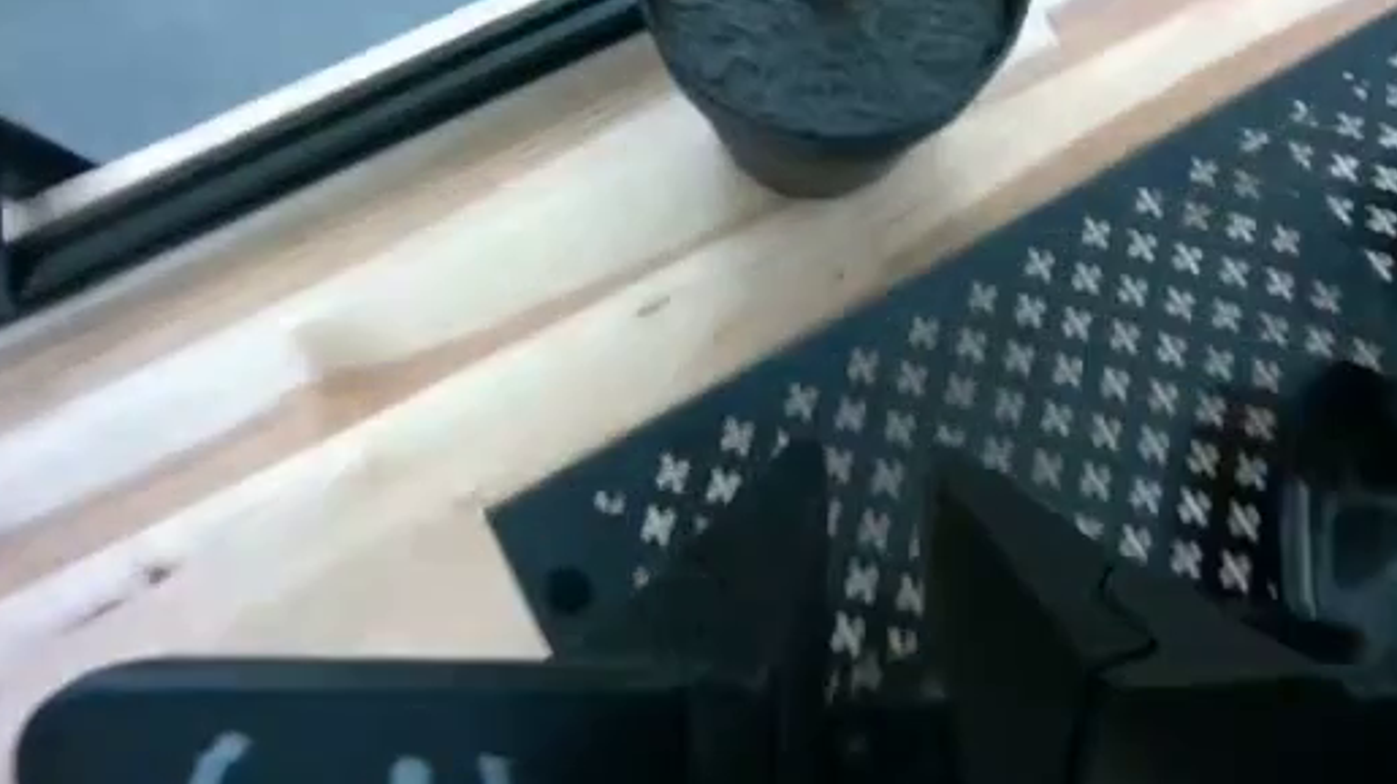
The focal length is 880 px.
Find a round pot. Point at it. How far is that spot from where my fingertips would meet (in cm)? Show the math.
Where the fingertips would meet: at (887, 489), depth ≈ 11.0 cm
Round pot: at (815, 150), depth ≈ 26.6 cm
Forward = object depth - fingertip depth = 26.6 - 11.0 = 15.6 cm
Right of the fingertips ≈ -0.7 cm
Down from the fingertips ≈ -7.5 cm
Total distance = √(forward² + right² + down²) = √(15.6² + (-0.7)² + (-7.5)²) = 17.3 cm
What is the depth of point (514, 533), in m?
0.187
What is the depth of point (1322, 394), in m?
0.188
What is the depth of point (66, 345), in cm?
32.6
